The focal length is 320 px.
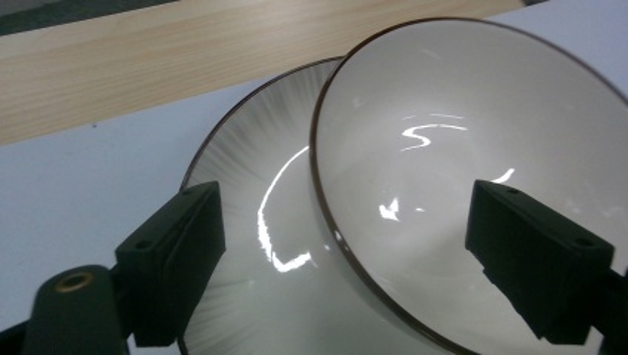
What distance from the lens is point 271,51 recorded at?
0.223 meters

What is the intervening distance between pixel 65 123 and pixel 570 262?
24.2 centimetres

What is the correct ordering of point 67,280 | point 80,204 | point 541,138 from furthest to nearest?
point 80,204, point 541,138, point 67,280

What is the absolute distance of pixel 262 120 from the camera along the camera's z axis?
0.490 feet

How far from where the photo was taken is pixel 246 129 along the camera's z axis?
145 mm

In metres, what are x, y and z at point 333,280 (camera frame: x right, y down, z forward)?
(0.009, 0.045, 0.142)

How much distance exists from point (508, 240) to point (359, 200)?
0.272ft

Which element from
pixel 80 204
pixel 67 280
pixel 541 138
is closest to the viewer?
pixel 67 280

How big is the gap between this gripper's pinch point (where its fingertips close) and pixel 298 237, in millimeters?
43

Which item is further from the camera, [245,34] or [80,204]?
[245,34]

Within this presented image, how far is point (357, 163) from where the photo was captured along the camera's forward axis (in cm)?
16.5

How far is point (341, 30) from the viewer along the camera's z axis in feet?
0.770

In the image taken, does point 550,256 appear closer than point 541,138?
Yes

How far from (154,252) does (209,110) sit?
0.414 feet

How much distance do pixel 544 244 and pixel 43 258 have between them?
0.604 feet

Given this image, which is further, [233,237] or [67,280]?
[233,237]

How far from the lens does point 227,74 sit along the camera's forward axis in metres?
0.213

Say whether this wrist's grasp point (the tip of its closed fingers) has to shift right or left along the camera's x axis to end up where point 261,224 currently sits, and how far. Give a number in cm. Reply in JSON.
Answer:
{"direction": "left", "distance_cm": 3.4}

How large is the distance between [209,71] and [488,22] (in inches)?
6.48

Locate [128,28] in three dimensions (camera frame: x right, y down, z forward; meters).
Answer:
(-0.129, -0.103, 0.220)

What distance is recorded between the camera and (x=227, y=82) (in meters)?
0.211

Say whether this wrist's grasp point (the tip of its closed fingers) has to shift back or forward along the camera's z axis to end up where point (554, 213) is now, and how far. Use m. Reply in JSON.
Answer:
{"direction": "back", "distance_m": 0.039}

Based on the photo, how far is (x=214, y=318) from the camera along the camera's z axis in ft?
0.394

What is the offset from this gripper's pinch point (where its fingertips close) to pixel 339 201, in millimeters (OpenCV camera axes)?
(3, 4, 43)

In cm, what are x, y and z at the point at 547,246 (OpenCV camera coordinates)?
(4.9, 1.4, 6.7)

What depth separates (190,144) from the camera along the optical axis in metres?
0.167

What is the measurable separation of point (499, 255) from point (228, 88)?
0.508 feet
